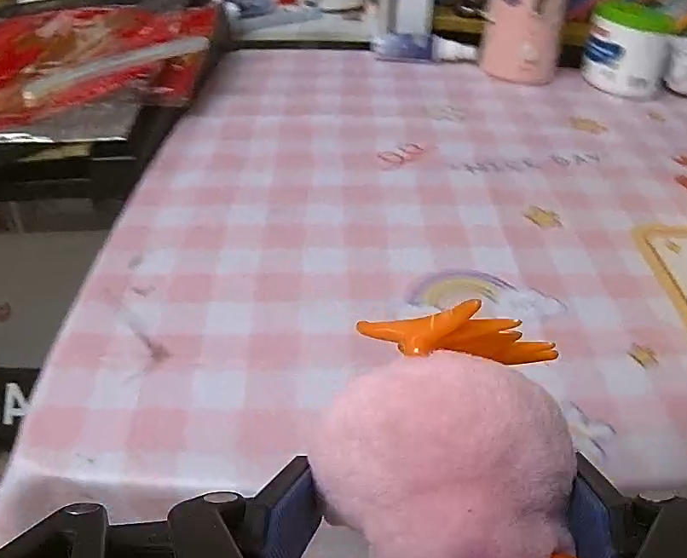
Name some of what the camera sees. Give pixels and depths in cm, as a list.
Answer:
- pink plush chick [441,477]: 11.3 cm

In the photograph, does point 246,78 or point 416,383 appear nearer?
point 416,383

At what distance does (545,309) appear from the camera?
14.22 inches

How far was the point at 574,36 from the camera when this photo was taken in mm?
733

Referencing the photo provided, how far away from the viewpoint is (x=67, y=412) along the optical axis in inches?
11.64

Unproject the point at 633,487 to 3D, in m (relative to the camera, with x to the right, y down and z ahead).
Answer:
(0.133, 0.097, 0.263)

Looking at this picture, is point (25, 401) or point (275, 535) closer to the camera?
point (275, 535)

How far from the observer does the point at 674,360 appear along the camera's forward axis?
326mm

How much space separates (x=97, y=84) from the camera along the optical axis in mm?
486

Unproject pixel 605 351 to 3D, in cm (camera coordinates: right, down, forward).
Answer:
(14.5, 4.0, 33.2)

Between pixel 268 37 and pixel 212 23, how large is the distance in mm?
187

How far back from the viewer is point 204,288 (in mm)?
373

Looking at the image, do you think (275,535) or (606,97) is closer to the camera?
(275,535)

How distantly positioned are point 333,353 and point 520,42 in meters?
0.47

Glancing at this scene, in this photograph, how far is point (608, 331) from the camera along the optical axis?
1.136 ft

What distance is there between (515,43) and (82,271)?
0.79m

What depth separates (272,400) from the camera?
306mm

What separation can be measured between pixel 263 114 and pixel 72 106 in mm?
184
